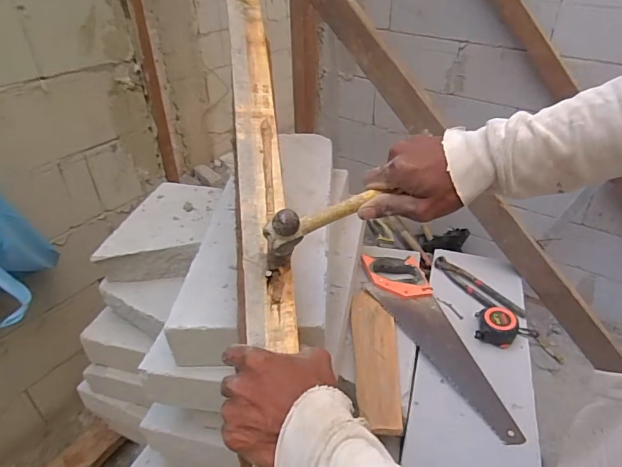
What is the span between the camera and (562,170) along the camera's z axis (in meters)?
0.41

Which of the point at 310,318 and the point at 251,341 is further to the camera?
the point at 310,318

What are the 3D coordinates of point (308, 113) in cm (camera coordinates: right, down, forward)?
(-0.8, -59.0, 213.1)

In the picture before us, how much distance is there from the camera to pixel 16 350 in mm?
1294

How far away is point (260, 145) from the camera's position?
57.6 cm

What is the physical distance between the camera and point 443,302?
872 mm

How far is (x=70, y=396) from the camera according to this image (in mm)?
1484

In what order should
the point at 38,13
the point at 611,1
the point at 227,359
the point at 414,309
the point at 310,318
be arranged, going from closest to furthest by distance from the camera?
1. the point at 227,359
2. the point at 310,318
3. the point at 414,309
4. the point at 38,13
5. the point at 611,1

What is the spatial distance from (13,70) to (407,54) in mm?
1332

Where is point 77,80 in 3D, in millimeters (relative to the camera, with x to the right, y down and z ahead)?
(-595, -393, 1163)

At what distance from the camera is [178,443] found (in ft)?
2.23

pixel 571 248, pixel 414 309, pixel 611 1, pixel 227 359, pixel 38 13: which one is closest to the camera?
pixel 227 359

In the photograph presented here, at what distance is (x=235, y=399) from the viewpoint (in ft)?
1.30

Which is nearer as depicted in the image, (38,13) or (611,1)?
(38,13)

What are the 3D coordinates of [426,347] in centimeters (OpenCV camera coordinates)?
(21.4, 21.0, 77.3)

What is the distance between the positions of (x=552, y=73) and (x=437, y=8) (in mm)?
503

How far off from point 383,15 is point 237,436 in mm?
1769

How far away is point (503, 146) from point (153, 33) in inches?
90.02

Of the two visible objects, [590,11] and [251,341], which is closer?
[251,341]

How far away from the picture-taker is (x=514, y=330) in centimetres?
79.2

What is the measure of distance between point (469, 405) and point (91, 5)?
1.23 meters

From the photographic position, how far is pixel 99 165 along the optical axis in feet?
4.26

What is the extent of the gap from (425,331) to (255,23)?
61.3cm
